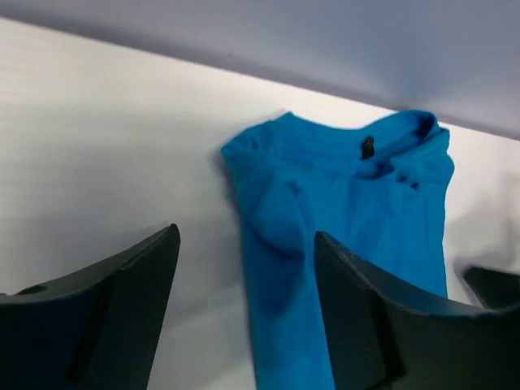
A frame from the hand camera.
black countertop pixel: Black countertop not found.
